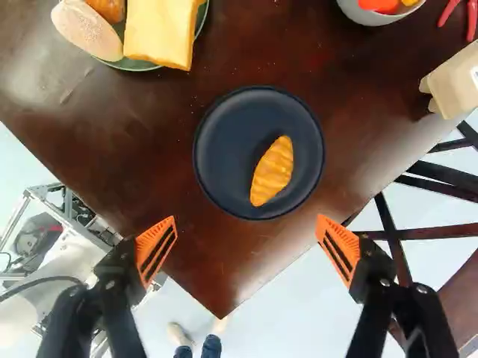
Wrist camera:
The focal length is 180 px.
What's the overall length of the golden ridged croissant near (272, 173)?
approximately 0.142 metres
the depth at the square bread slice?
approximately 0.277 metres
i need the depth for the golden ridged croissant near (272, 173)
approximately 0.327 metres
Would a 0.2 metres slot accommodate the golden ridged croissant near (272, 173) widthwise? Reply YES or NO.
YES
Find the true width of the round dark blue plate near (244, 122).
approximately 0.254 metres
